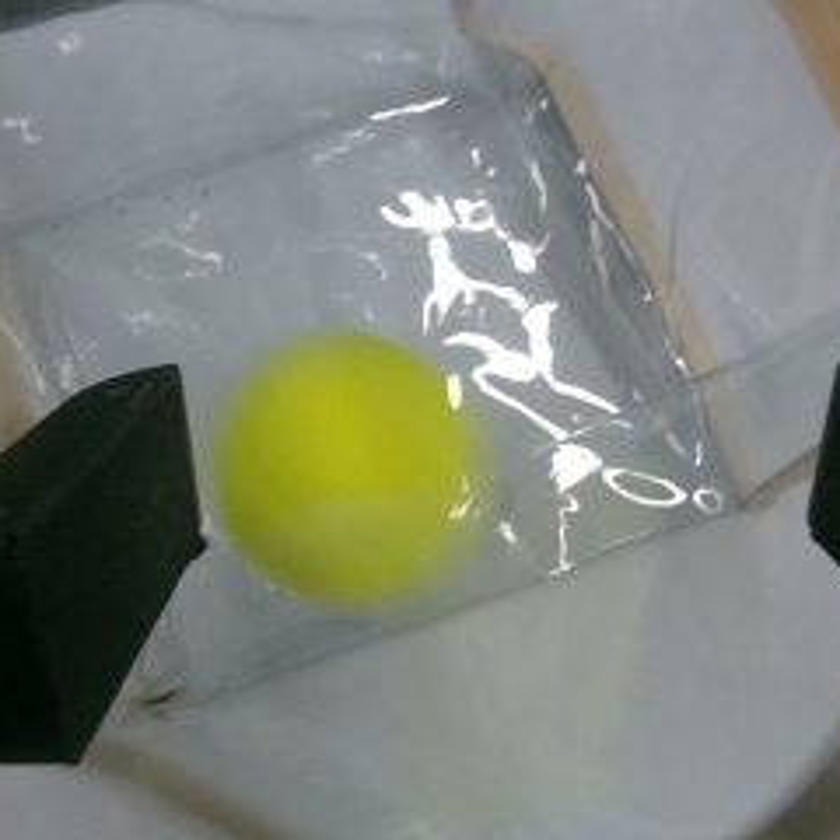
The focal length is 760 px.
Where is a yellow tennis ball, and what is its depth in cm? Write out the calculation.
Location: (344, 446)
Edges: (307, 597), (383, 338)
Apparent size = √((383 − 307)² + (597 − 338)²) = 270 px
Real size ≈ 10.2 cm
Distance from the camera = focal length × real size / apparent size = 760 × 10.2 / 270 = 28.7 cm
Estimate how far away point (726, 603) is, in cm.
28.2
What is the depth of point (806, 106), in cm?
32.1
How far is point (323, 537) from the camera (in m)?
0.280
